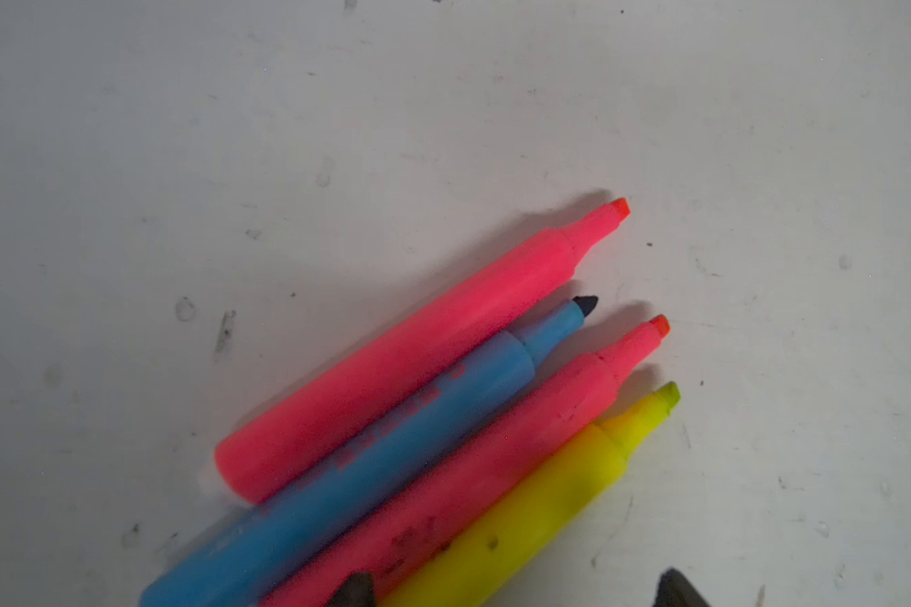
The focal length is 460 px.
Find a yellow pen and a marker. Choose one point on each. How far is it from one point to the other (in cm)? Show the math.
Yellow pen: at (453, 584), depth ≈ 10.3 cm
Marker: at (227, 575), depth ≈ 9.2 cm
Offset in the image plane ≈ 4.5 cm
Depth offset = 10.3 - 9.2 = 1.1 cm
Total distance = √(offset in the image plane² + depth offset²) = √(4.5² + 1.1²) = 4.6 cm
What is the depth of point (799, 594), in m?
0.133
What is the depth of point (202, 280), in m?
0.112
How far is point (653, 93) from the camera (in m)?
0.149
